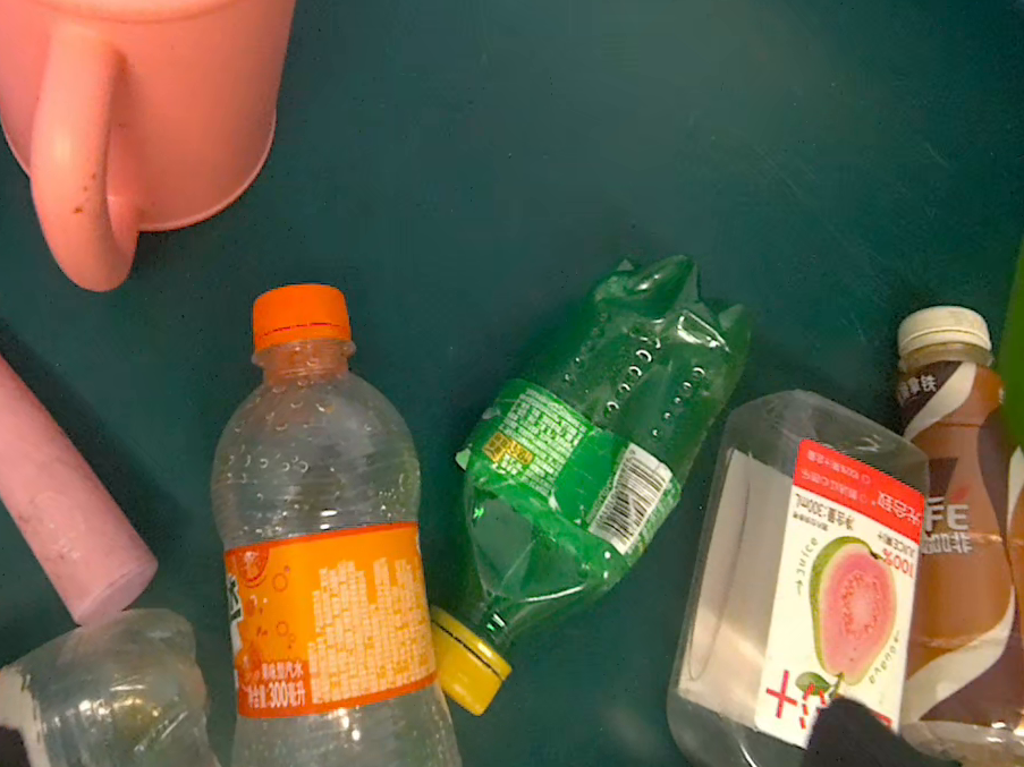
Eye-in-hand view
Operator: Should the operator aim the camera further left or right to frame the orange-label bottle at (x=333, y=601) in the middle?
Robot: left
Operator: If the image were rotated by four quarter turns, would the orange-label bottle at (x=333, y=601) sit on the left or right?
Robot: left
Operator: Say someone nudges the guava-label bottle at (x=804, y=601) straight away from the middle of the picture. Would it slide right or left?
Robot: right
